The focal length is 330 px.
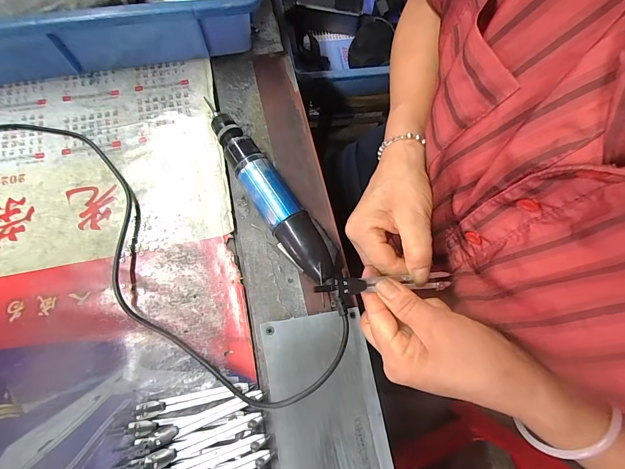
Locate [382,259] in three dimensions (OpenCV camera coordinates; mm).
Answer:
(57, 20, 267)

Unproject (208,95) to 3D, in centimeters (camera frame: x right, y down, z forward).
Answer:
(-12.2, -16.3, 38.3)

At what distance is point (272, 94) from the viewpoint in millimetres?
390

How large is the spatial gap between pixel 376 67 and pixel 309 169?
0.972 ft

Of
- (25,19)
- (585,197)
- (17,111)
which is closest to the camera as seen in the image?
(585,197)

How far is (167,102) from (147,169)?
9.0 cm

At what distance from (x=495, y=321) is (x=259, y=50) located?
0.397 m

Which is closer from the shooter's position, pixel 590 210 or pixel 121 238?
pixel 590 210

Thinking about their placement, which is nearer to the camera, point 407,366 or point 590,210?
point 590,210

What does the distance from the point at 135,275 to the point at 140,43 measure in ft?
0.837

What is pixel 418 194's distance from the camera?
10.13 inches

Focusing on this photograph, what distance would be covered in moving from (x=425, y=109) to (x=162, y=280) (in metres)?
0.296

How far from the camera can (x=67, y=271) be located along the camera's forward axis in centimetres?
32.0

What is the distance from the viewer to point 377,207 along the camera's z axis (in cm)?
26.4

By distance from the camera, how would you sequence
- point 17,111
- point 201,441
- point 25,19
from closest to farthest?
point 201,441, point 25,19, point 17,111

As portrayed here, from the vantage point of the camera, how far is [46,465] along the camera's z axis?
0.270m

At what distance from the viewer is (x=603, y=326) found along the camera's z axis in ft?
0.545

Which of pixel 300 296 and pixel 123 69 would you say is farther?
pixel 123 69

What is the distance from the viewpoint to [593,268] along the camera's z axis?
0.598 feet

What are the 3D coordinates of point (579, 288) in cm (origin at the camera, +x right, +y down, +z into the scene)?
(14.8, 3.0, 18.1)

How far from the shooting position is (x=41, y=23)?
1.022ft

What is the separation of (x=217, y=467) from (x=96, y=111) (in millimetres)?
390

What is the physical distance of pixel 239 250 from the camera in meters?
0.337
